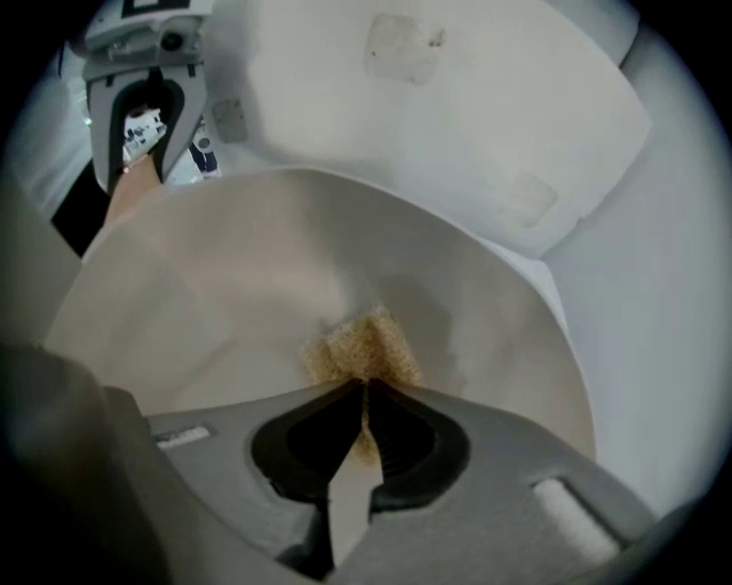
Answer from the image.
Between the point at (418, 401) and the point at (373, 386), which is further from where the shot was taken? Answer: the point at (373, 386)
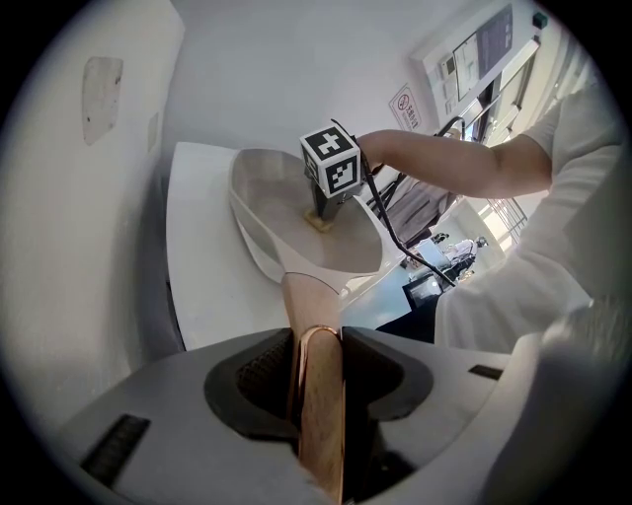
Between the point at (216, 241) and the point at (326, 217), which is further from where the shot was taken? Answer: the point at (326, 217)
